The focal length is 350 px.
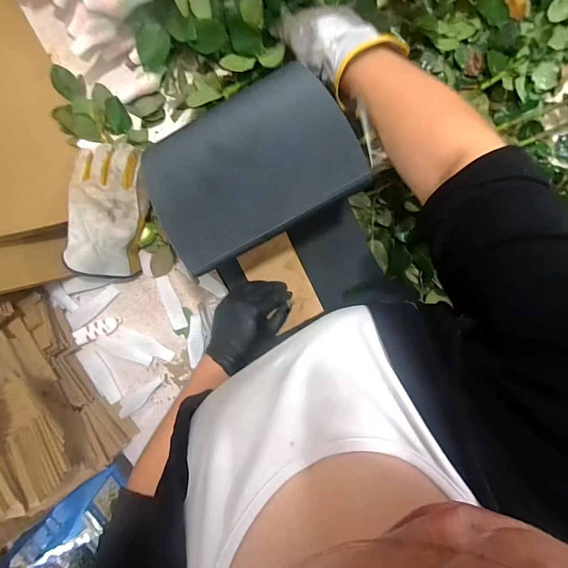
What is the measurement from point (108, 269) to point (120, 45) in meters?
0.328

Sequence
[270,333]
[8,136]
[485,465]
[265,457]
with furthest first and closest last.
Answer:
[8,136], [270,333], [265,457], [485,465]

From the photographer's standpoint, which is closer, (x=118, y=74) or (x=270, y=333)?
(x=270, y=333)

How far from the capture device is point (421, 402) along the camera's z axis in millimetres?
211

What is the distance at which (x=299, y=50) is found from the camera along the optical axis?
0.437 meters

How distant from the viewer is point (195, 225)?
0.353m

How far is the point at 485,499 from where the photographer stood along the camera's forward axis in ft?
0.548

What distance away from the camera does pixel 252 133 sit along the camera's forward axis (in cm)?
35.3

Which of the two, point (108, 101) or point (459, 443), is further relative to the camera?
point (108, 101)

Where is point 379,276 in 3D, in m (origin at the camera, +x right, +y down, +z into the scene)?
(0.140, -0.012, 0.511)

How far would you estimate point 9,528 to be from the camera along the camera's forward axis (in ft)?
1.542

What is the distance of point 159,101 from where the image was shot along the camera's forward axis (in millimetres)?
542

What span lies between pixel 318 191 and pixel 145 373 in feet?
1.365

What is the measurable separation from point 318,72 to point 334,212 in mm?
180

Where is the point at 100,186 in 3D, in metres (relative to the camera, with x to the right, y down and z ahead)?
(-0.258, -0.137, 0.491)

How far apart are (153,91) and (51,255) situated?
293 millimetres

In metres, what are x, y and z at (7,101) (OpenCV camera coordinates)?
(-0.419, -0.277, 0.531)

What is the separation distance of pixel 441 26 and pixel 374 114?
279 mm

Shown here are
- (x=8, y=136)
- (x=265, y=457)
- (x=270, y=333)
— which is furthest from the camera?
(x=8, y=136)

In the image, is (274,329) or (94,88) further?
(94,88)

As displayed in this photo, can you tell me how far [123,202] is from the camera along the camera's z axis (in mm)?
499

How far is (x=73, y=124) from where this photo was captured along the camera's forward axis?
0.522m

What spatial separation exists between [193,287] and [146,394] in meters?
0.194
